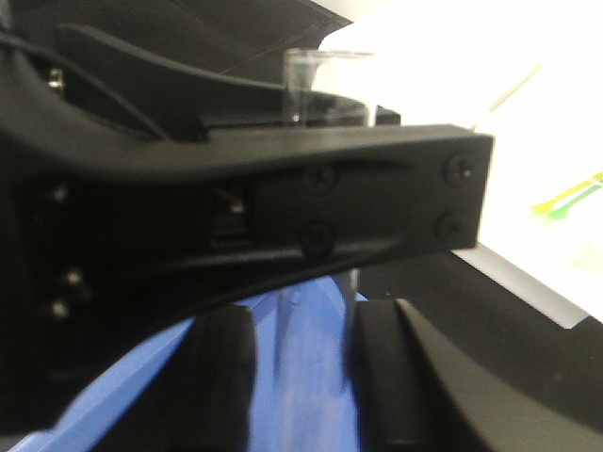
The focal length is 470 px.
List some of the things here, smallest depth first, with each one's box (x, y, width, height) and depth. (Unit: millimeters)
1. blue plastic object: [11, 277, 348, 175], 110 mm
2. green plastic stick: [548, 185, 54, 34], 427 mm
3. yellow plastic stick: [532, 171, 71, 44], 441 mm

